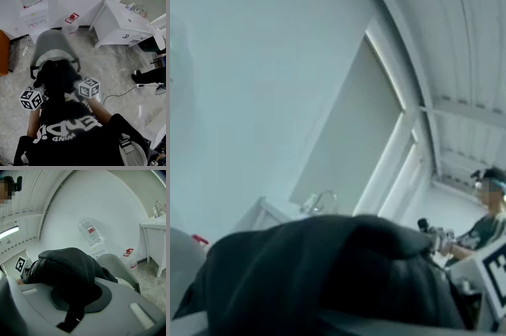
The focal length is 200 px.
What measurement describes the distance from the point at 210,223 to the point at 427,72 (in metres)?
3.267

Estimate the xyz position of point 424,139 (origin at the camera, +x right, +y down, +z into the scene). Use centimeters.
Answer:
(180.5, -60.7, 439.5)

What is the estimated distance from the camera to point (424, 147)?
15.418 ft

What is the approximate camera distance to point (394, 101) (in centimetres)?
323.6

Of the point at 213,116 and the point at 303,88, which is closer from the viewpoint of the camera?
the point at 213,116

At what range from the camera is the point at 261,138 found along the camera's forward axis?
120.4 centimetres

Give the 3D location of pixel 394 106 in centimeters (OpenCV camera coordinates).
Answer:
(90.8, -94.8, 328.1)

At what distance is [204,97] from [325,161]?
51.53 inches

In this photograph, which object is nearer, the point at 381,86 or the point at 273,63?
the point at 273,63

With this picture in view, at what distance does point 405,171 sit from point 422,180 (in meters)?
1.126

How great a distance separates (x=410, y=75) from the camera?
301.8 cm

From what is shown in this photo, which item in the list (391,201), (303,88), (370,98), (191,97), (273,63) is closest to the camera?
(191,97)

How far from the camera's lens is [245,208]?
47.99 inches

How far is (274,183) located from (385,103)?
2158 millimetres

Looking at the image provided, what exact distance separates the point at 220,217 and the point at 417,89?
3462 mm

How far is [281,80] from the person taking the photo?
123.1 cm

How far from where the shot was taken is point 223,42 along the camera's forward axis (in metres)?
0.853

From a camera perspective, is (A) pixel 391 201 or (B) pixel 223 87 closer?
(B) pixel 223 87

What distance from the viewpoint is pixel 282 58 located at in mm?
1195

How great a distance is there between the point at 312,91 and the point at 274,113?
15.82 inches

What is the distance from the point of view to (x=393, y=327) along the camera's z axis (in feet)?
0.221

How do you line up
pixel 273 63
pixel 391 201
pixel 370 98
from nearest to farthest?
pixel 273 63
pixel 370 98
pixel 391 201

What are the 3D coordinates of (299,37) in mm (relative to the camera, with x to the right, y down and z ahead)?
(-199, -893, 1269)
